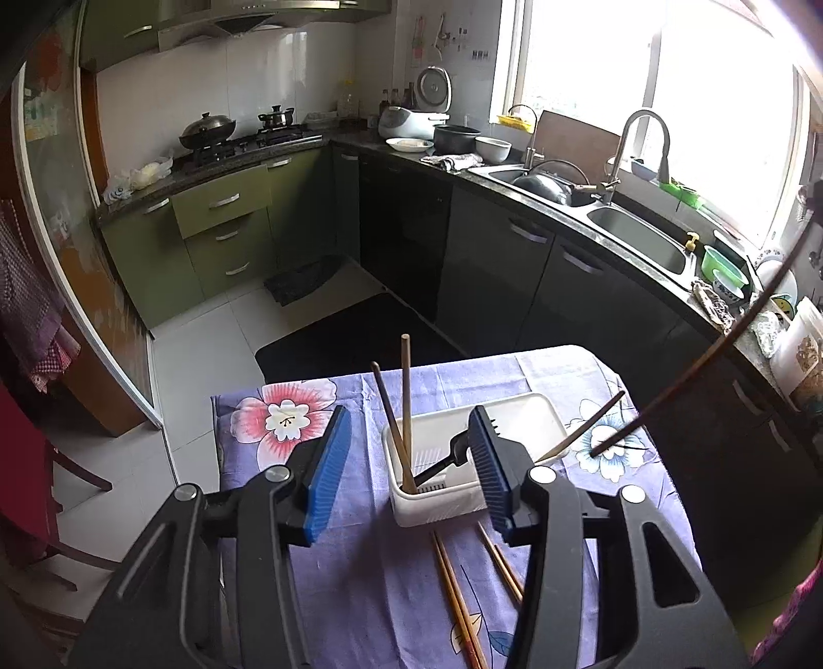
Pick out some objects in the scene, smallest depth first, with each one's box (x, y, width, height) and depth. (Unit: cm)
white plastic basket: [382, 393, 185, 134]; 25.4 cm
wooden chopstick: [477, 522, 46, 84]; 27.0 cm
stainless steel sink: [469, 165, 227, 125]; 93.5 cm
wooden cutting board: [535, 111, 84, 72]; 96.2 cm
black cooking pot: [178, 112, 58, 38]; 107.5 cm
metal faucet: [507, 103, 38, 68]; 110.1 cm
black cooking pot: [434, 125, 46, 30]; 111.3 cm
white rice cooker: [378, 107, 71, 33]; 121.3 cm
black cooking pot: [258, 105, 36, 25]; 134.8 cm
black floor mat: [255, 293, 208, 90]; 147.2 cm

